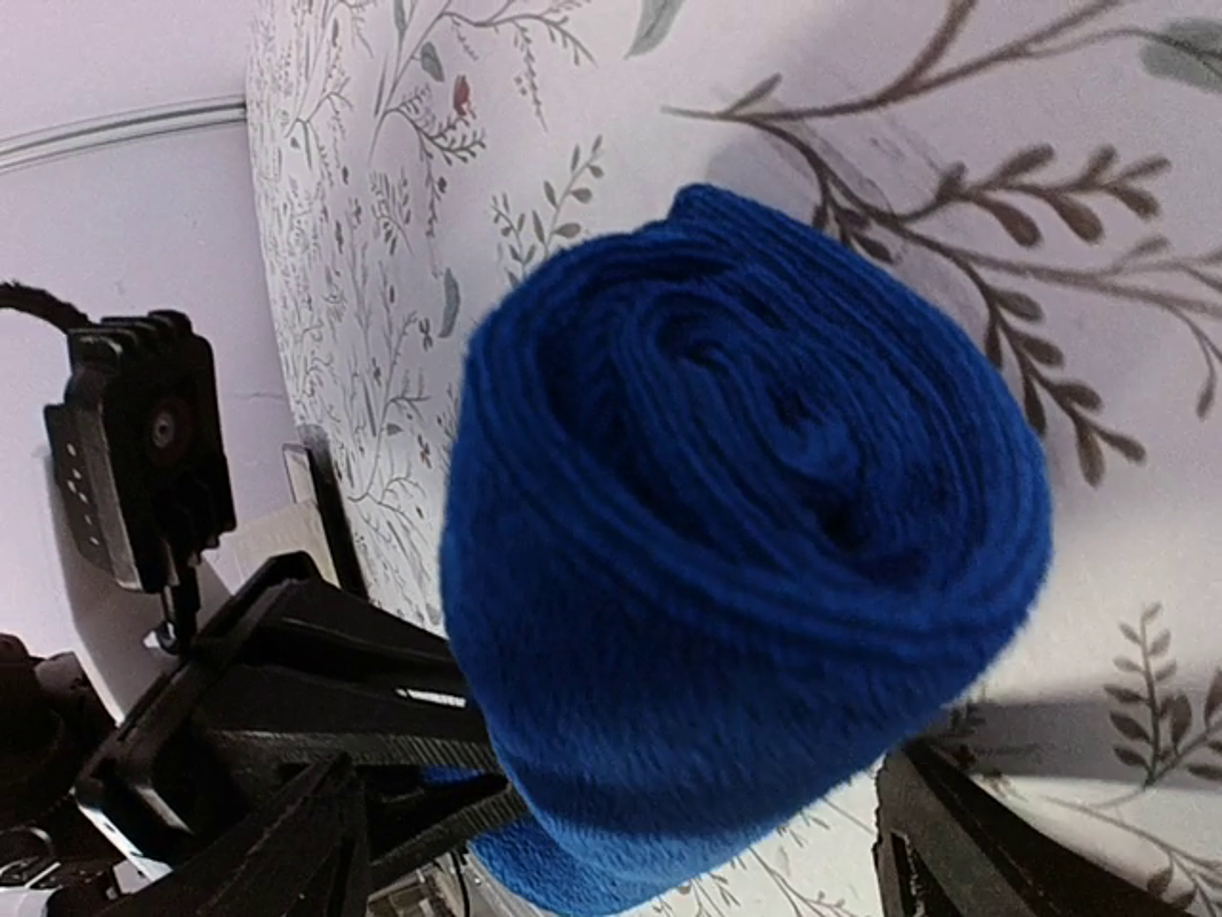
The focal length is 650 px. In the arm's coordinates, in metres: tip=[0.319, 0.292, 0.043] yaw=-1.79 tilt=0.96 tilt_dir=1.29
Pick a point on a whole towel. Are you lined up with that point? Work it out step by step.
Whole towel: at (749, 524)
Going straight down, the gripper lands at: (784, 687)
Gap right in the picture ≈ 0.013 m, ignoring height (the point only appears left of the landing spot because of the viewpoint)
Gap up in the picture ≈ 0.050 m
Picture right, in the arm's axes = (cos(yaw), sin(yaw)) = (cos(-1.79), sin(-1.79)) = (-0.217, -0.976)
Picture up, in the arm's axes = (-sin(yaw), cos(yaw)) = (0.976, -0.217)
Move = gap right × picture right + gap up × picture up = 0.013 × (-0.217, -0.976) + 0.050 × (0.976, -0.217) = (0.046, -0.024) m
Target = tip + move = (0.319, 0.292) + (0.046, -0.024) = (0.365, 0.268) m
Distance to move = √(0.046² + (-0.024)²) = 0.052 m
Lined up (within 0.02 m)? 0.052 ≥ 0.02, so no
